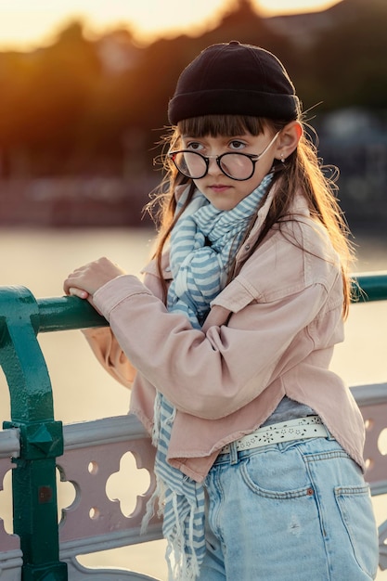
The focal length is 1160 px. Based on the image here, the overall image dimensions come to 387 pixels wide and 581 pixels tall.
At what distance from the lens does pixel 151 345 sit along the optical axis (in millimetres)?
2076

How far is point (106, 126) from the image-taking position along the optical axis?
252 ft

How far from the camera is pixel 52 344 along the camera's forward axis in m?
20.3

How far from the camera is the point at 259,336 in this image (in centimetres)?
204

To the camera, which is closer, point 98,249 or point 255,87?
point 255,87

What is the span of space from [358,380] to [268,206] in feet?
32.6

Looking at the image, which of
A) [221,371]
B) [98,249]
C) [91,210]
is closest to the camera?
[221,371]

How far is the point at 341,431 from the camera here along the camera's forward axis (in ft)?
7.06

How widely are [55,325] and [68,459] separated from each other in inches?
9.9

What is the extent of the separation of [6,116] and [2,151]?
2.54 m

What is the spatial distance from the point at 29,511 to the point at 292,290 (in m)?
0.61

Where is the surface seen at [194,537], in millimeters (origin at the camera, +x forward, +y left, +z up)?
(2145, -2, -459)

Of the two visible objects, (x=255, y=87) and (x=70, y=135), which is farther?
(x=70, y=135)

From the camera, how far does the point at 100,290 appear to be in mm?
2164

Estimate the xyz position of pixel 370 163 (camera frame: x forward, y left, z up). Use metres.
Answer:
(70.44, -10.80, 7.72)

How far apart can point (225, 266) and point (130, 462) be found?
3.91m

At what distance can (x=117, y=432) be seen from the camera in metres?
2.21

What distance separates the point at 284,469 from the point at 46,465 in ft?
1.39

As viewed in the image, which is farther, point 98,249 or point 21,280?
point 98,249

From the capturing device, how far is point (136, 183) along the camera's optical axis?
72.1 metres

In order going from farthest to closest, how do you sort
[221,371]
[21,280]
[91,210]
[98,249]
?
[91,210] > [98,249] > [21,280] > [221,371]

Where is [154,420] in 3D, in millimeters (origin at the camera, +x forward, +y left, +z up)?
(2199, 74, -248)

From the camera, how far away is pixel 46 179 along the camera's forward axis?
76250 millimetres
